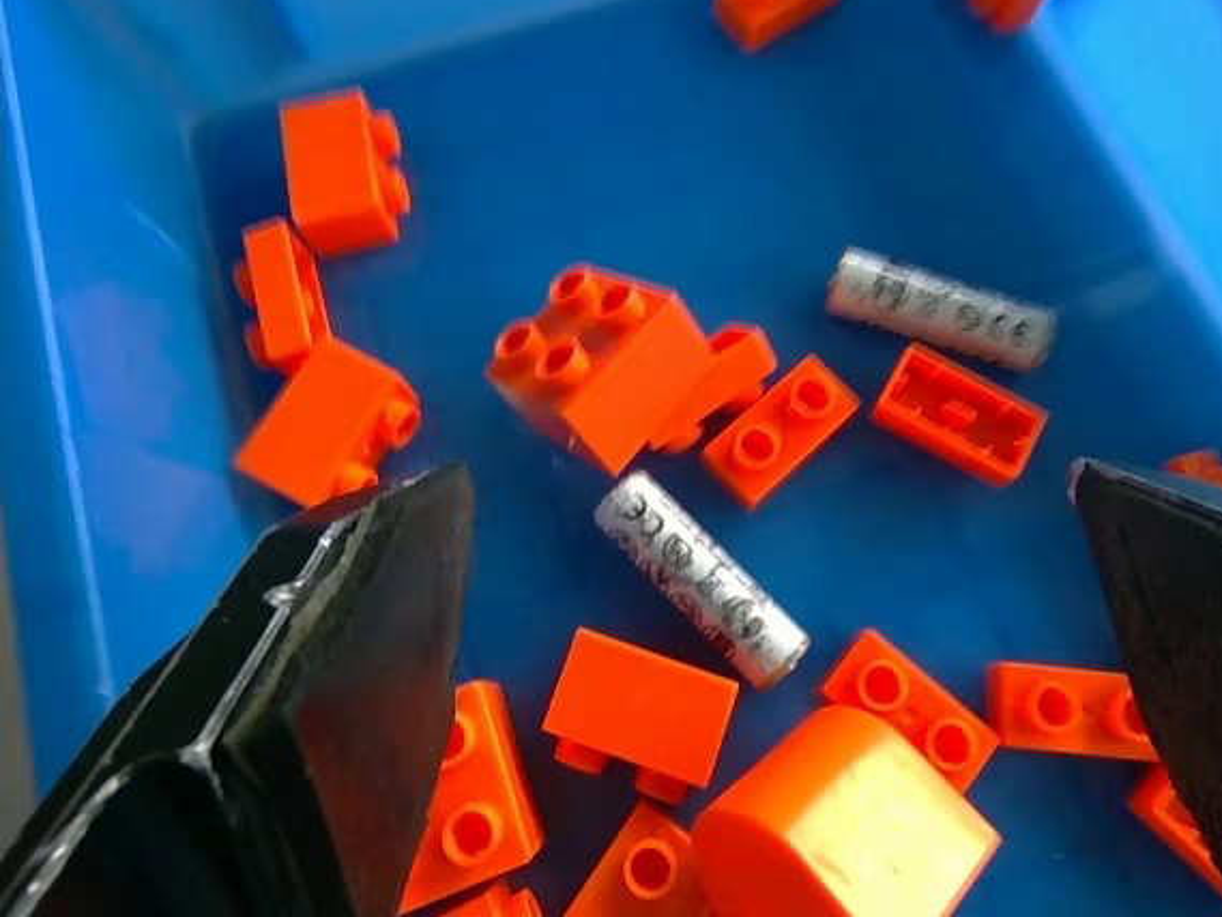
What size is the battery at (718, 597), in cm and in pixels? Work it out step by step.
Physical size ~ 4.4 cm
Edge pixels: (612, 488), (789, 670)
Size in pixels = sqrt((789 - 612)**2 + (670 - 488)**2) = 254 px
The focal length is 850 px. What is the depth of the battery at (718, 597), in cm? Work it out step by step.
Distance from the camera = focal length * physical size / size in pixels = 850 * 4.4 / 254 = 14.7 cm
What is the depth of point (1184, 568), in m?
0.08
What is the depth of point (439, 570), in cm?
8.5
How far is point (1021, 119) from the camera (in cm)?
19.4
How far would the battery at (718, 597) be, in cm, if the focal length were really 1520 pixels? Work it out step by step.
Distance from the camera = focal length * physical size / size in pixels = 1520 * 4.4 / 254 = 26.3 cm
